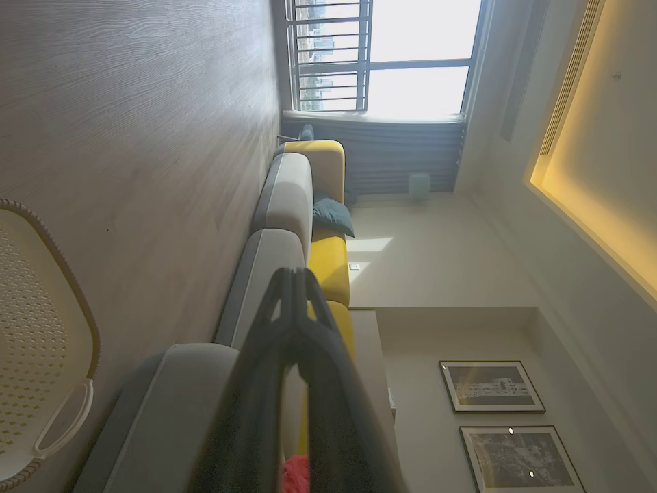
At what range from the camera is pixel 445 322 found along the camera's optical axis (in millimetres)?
2723

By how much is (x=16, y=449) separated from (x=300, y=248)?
1.551 meters

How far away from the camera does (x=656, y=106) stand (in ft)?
7.523

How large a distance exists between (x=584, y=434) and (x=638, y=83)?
7.990 ft

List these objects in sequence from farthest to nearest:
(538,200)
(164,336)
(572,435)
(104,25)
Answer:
1. (538,200)
2. (572,435)
3. (164,336)
4. (104,25)

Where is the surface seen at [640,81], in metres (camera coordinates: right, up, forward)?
(2.230, 1.179, 2.414)

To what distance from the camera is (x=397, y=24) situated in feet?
11.031

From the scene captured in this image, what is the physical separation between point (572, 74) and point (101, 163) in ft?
11.917

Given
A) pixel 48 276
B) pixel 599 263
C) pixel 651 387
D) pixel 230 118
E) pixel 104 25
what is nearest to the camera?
pixel 48 276

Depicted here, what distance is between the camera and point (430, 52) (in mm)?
3551

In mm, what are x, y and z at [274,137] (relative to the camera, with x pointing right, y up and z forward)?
(-509, 1011, 3060)

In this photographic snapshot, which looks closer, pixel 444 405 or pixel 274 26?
pixel 444 405

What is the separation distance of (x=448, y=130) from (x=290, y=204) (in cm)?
240.8

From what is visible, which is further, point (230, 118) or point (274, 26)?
point (274, 26)

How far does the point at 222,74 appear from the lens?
1.536m

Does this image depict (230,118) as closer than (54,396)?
No

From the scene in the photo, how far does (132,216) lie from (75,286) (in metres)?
0.433

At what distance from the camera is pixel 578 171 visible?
290.3 cm

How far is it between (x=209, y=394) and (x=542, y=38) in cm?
400.3

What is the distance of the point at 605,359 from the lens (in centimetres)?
221.7

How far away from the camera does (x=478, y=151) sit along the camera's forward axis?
3826 millimetres

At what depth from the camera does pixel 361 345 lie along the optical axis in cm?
232.9

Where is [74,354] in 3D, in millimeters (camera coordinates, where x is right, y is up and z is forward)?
(-377, -161, 464)
